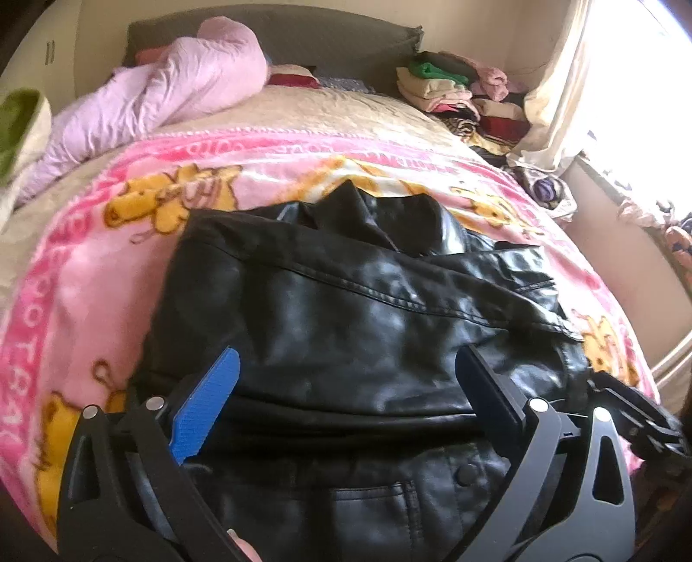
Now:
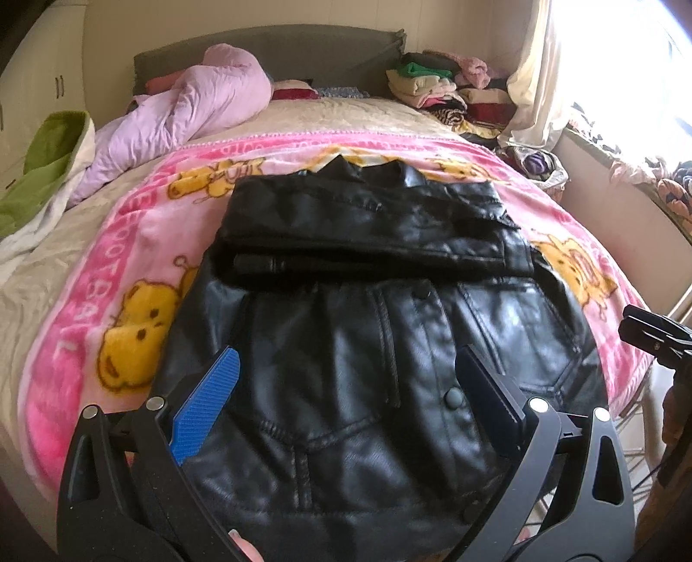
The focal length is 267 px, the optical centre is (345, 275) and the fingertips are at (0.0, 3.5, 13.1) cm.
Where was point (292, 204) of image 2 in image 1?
[272, 302]
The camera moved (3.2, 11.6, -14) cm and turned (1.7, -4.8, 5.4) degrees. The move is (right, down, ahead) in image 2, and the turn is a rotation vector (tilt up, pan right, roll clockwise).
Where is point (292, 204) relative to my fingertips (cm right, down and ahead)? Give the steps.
Same point in image 1: (272, 302)
Lens distortion: small
Without the rotation = (272, 302) rotated by (-1.7, 4.8, -5.4) degrees = (298, 315)
Disparity in y = 315 − 204 = 111 px
Pixels from centre = 315 − 275 = 40 px
Depth = (focal length × move down − pixels from centre × move ahead) ÷ disparity = (267 × 11.6 − 40 × (-14)) ÷ 111 = (3097.2 − (-560)) ÷ 111 = 3657.2 ÷ 111 = 32.9 cm
Right of the camera ≈ -6.8 cm
Down from the camera ≈ -9.1 cm
Offset = (right, down, depth) − fingertips = (-6.8, -9.1, 32.9) − (0.0, 3.5, 13.1) = (-6.8, -12.6, 19.8) cm
Would closing now pinch that exact spot? no
